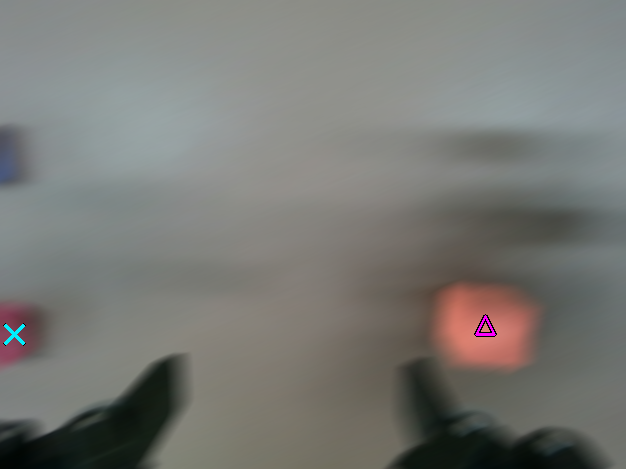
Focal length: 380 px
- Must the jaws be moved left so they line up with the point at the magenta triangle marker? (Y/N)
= N
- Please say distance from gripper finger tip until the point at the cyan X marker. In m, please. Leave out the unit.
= 0.421
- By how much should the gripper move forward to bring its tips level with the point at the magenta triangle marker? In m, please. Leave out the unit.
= 0.176
